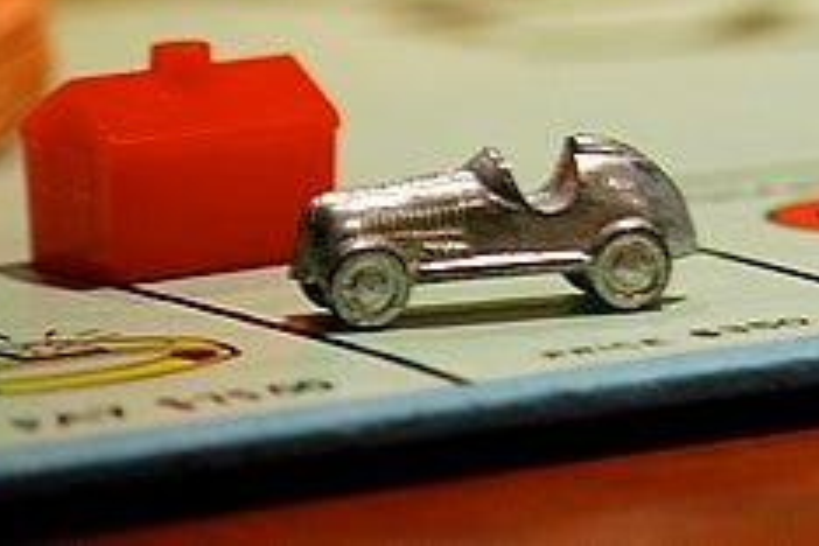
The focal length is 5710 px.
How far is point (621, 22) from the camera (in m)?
0.49
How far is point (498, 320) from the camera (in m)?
0.39
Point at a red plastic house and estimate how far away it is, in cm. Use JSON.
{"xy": [176, 166], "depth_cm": 40.1}
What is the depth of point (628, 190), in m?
0.40
